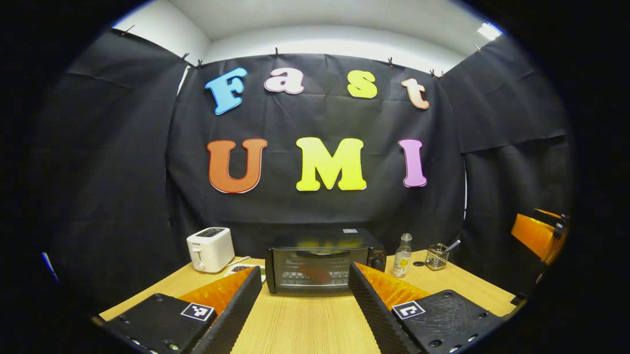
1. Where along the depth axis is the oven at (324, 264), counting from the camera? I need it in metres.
0.438 metres
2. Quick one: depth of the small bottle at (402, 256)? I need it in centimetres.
50.5 centimetres
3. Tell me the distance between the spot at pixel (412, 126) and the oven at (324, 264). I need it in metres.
0.921 metres
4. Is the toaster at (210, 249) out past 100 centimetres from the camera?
no
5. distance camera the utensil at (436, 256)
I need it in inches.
20.1 inches
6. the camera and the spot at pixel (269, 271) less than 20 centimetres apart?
no
